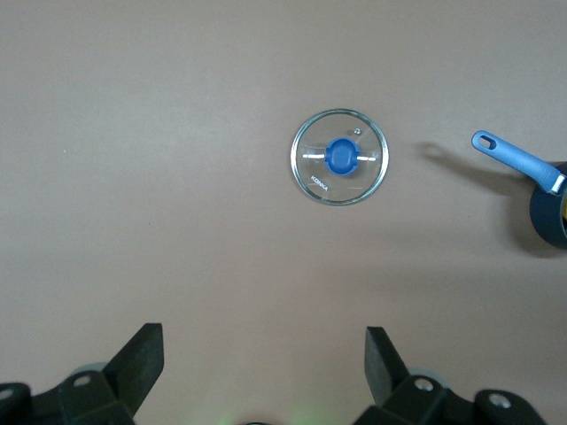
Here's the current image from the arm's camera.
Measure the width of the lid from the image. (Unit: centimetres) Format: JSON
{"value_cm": 17.6}
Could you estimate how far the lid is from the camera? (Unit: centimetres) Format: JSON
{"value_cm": 56.8}
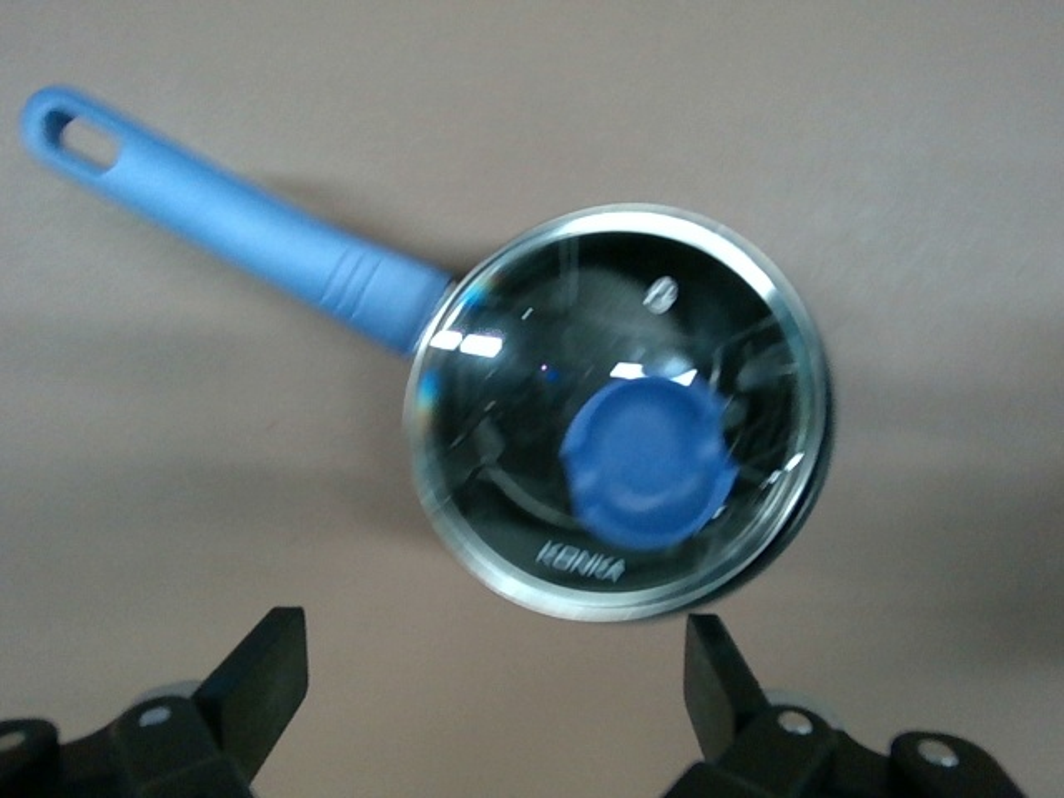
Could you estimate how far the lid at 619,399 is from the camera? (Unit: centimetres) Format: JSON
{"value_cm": 21.8}
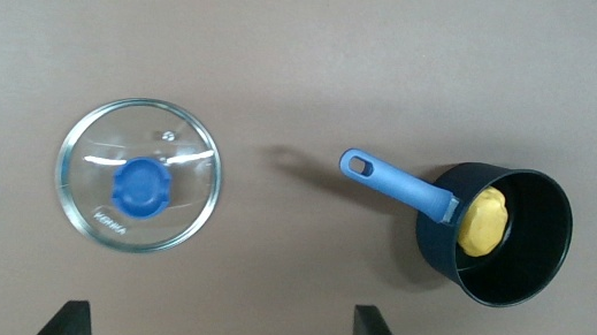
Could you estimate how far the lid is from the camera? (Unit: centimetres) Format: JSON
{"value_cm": 43.9}
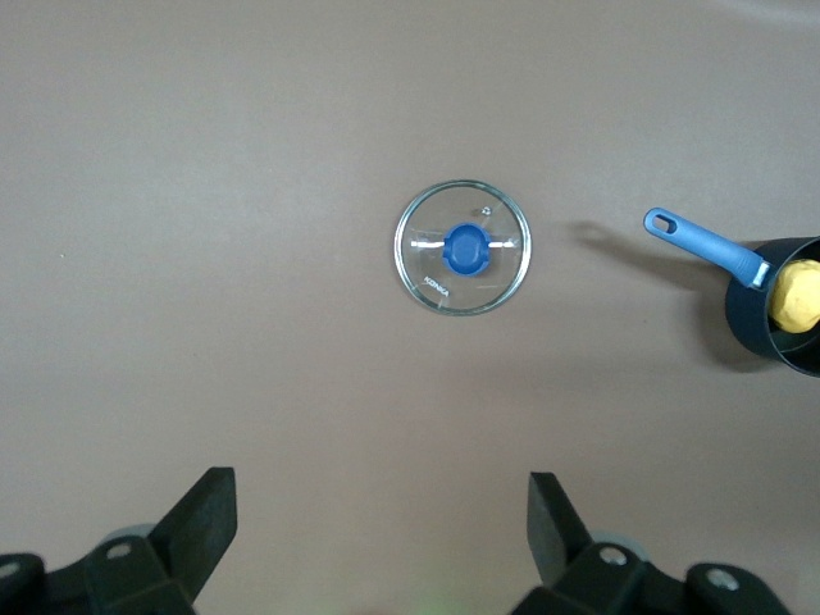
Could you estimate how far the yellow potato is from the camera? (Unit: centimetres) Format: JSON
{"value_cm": 60.0}
